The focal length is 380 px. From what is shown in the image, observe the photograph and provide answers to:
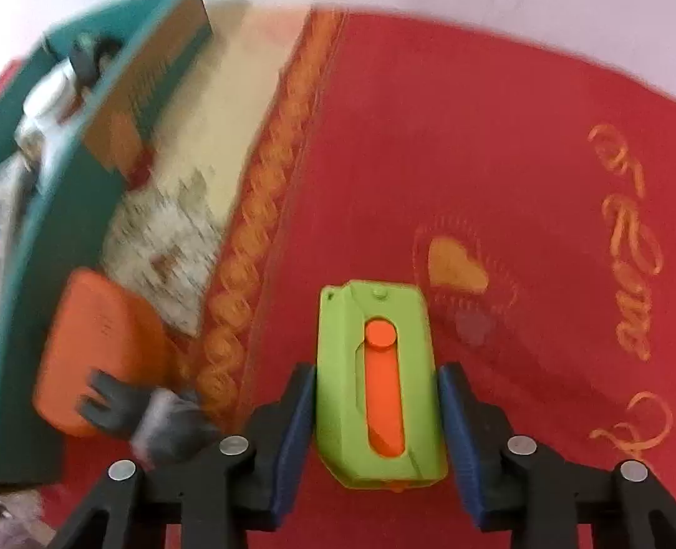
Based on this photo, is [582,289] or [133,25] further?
[133,25]

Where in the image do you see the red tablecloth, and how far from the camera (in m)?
(568,228), 0.156 m

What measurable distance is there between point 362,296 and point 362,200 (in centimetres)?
6.8

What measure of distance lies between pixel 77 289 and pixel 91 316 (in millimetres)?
17

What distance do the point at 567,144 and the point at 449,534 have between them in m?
0.197

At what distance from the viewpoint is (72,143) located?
0.149 meters

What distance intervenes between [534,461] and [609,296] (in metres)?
0.114

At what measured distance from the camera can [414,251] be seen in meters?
0.162

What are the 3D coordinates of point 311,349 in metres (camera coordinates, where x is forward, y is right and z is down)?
(0.153, -0.011, 0.030)

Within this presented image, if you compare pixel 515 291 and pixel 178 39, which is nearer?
pixel 515 291

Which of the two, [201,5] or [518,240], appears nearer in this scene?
[518,240]

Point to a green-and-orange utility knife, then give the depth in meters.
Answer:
(381, 386), 0.109 meters

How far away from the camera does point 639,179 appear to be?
16.0 cm

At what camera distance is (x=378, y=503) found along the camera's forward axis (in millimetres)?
127

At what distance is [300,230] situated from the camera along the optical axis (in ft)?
0.567

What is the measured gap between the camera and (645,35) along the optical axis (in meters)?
0.140

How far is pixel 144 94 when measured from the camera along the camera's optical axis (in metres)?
0.191

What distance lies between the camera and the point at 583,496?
5.6 cm

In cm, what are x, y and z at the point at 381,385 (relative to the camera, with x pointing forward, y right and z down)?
(10.9, 1.2, 3.2)
